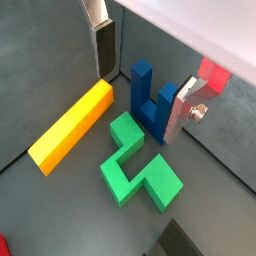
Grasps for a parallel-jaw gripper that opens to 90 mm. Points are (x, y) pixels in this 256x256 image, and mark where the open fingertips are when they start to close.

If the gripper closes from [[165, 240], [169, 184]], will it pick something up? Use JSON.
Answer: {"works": false, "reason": "finger_hits_object"}

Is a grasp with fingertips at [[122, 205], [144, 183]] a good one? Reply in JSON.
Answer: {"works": false, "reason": "too_narrow"}

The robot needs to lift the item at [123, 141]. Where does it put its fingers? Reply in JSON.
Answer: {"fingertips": [[105, 194], [127, 173]]}

